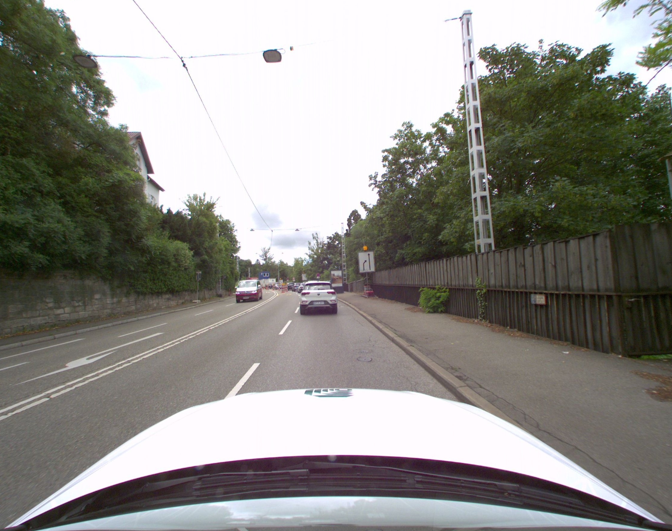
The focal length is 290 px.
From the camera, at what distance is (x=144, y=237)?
54.8 ft

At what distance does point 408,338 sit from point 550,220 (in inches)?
220

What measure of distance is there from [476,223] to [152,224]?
18.0 m

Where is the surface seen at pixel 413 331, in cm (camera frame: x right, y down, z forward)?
(197, 166, 747)

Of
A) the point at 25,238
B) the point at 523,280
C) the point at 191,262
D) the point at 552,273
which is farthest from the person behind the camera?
the point at 191,262

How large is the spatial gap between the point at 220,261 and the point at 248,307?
1912 centimetres

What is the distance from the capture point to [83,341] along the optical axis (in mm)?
8619

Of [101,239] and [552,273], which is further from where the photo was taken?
[101,239]

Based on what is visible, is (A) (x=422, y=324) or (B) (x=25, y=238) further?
(B) (x=25, y=238)

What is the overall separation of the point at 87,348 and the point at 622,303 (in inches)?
448

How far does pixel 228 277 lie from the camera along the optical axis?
42122mm

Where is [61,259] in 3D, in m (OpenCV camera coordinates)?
(-11.58, -0.25, 11.82)

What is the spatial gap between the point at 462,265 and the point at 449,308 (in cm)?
177

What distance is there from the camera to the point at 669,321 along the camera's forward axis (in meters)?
4.70

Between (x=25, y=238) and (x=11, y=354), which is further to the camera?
(x=25, y=238)

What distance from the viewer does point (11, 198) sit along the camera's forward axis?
9.69m

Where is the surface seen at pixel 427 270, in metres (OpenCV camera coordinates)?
(3.81, 0.22, 12.39)

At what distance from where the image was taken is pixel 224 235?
46725mm

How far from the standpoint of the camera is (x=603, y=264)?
484 centimetres

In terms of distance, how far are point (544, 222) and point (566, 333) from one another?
14.1 feet

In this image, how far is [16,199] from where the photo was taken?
32.1 ft

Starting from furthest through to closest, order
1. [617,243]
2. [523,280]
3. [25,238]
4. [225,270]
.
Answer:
[225,270] > [25,238] > [523,280] > [617,243]

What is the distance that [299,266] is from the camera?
3108 inches
